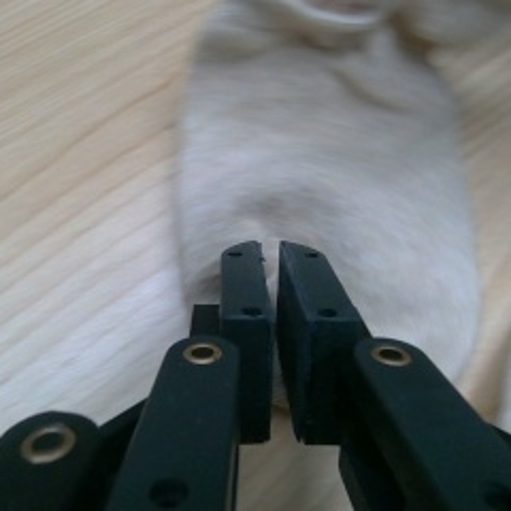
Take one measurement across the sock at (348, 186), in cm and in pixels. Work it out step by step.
Actual span ~ 8.0 cm
Edges: (177, 183), (467, 189)
Span in the image = sqrt((467 - 177)**2 + (189 - 183)**2) = 290 px
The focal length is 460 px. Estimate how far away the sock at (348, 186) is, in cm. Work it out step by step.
Depth = focal length * actual span / span in the image = 460 * 8.0 / 290 = 12.7 cm
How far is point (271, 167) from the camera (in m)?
0.120
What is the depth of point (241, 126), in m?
0.133
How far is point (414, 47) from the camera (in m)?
0.156
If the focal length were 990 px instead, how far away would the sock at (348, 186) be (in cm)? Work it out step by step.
Depth = focal length * actual span / span in the image = 990 * 8.0 / 290 = 27.3 cm
